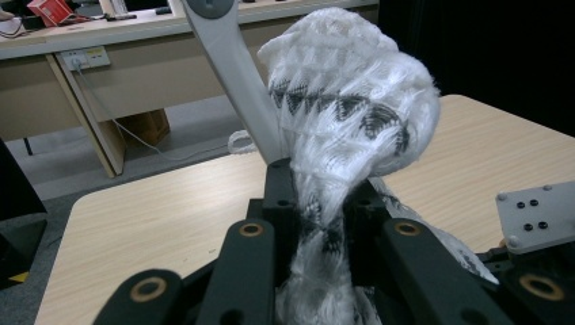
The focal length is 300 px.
What's the depth of the spot at x=380, y=271 in this frame?
Answer:
approximately 7.7 cm
What's the depth of the spot at x=351, y=106 in this frame?
Answer:
approximately 8.7 cm
What's the depth of the spot at x=555, y=233 in this frame?
Answer:
approximately 16.6 cm
What's the depth of the spot at x=86, y=171 in this frame?
Answer:
approximately 172.8 cm
What's the depth of the spot at x=185, y=264 in this frame?
Answer:
approximately 34.7 cm
